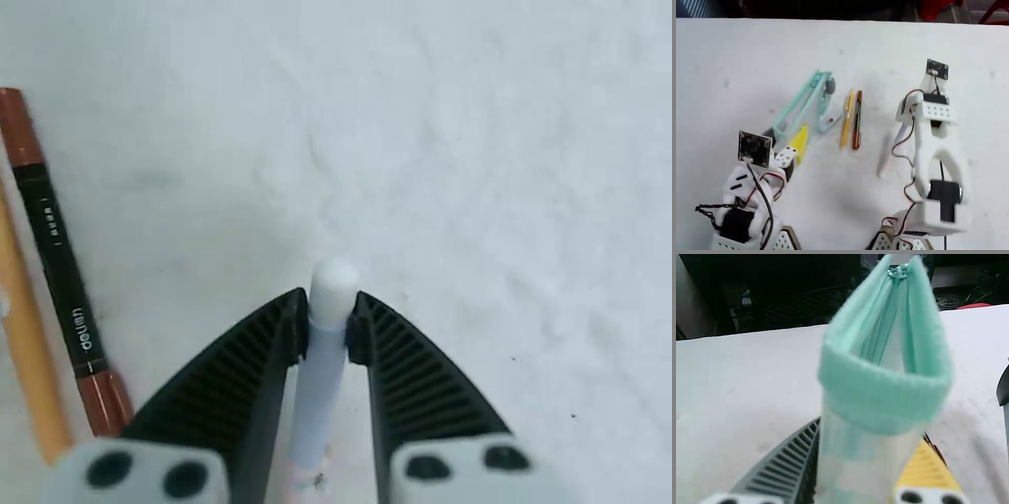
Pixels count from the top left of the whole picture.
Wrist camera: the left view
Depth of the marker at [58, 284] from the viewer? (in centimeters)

~17.9 cm.

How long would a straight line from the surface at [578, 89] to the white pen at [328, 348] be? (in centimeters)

~11.9 cm.

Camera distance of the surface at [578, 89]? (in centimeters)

~15.9 cm.

